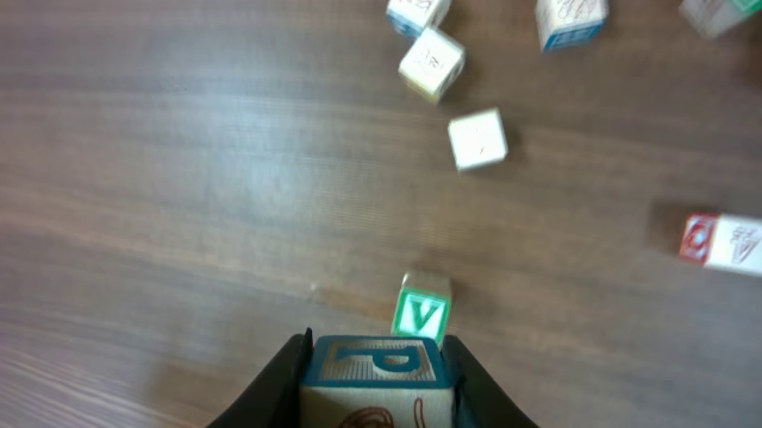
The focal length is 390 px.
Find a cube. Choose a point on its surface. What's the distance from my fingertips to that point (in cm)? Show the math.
Where the fingertips would meet: pixel (376, 354), depth ~ 9.5 cm
Cube: pixel (432, 63), depth ~ 25.1 cm
Forward = object depth - fingertip depth = 25.1 - 9.5 = 15.6 cm
Right of the fingertips ~ 3.6 cm
Down from the fingertips ~ -13.2 cm
Total distance = sqrt(forward**2 + right**2 + down**2) = sqrt(15.6**2 + 3.6**2 + (-13.2)**2) = 20.7 cm
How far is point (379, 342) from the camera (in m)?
0.091
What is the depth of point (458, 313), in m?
0.281
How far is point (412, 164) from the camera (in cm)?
28.3
